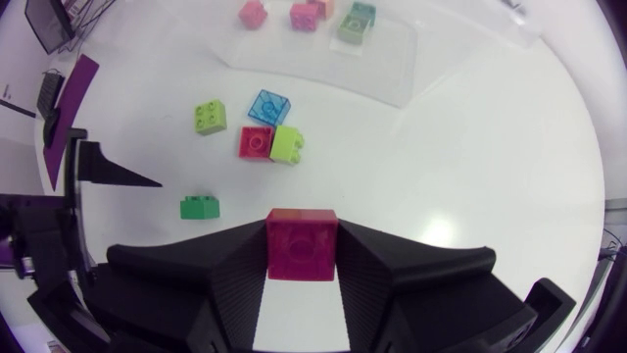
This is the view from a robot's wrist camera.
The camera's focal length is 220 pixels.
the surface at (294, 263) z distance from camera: 90 millimetres
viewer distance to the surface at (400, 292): 36 millimetres
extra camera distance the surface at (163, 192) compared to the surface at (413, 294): 203 millimetres
